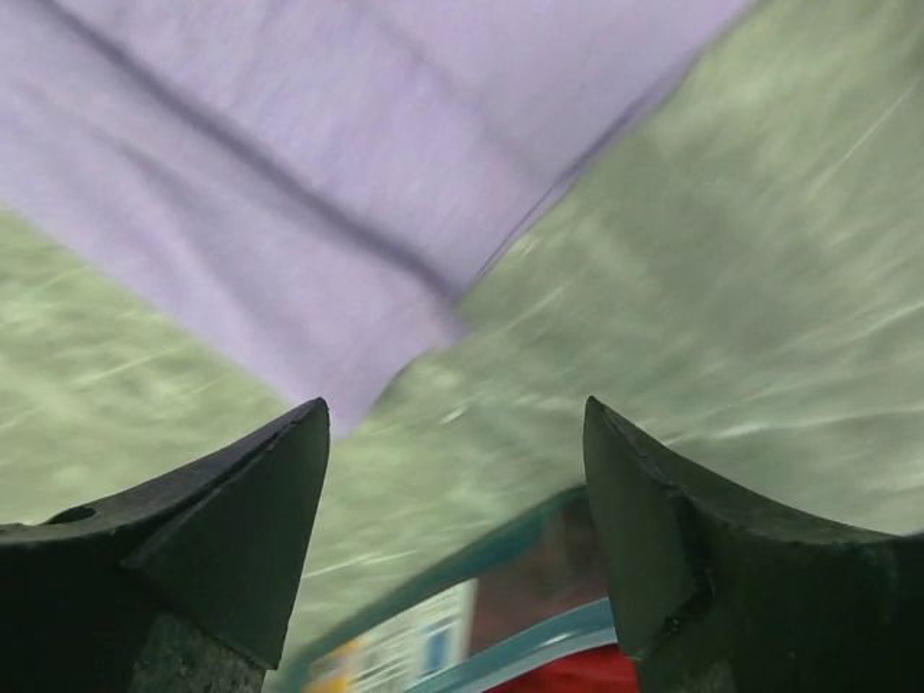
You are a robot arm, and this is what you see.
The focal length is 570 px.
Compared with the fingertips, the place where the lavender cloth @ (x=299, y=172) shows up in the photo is higher.
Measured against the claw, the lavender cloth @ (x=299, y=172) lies left.
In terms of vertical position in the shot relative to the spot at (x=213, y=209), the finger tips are further down.
